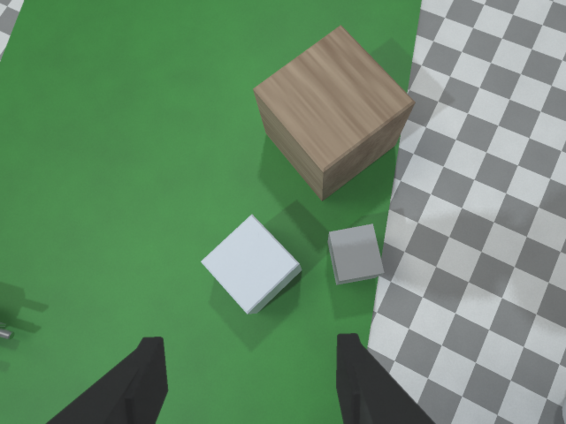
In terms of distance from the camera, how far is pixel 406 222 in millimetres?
250

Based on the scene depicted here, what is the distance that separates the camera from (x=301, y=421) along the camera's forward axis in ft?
0.749

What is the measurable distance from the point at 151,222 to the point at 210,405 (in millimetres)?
114

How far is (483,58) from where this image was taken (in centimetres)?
27.0

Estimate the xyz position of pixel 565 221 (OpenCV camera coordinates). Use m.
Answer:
(0.165, 0.005, 0.243)

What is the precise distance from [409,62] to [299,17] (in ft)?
0.268

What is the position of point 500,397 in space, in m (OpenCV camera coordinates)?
(0.117, 0.100, 0.224)

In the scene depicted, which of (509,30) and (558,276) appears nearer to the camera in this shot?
(558,276)

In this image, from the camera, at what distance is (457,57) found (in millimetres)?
272

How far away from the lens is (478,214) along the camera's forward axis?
24.8 centimetres

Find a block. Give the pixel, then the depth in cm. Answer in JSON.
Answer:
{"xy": [355, 254], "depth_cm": 21.4}

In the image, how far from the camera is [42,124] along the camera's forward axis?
28.4 cm

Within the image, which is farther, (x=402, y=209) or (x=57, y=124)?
(x=57, y=124)

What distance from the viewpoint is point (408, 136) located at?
0.262 meters

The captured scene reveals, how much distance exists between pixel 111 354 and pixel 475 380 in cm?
20.6

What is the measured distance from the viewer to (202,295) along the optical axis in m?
0.248

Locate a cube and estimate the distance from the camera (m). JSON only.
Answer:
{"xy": [251, 265], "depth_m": 0.213}

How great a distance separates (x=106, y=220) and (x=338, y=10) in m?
0.209

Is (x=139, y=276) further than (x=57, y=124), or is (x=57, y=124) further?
(x=57, y=124)
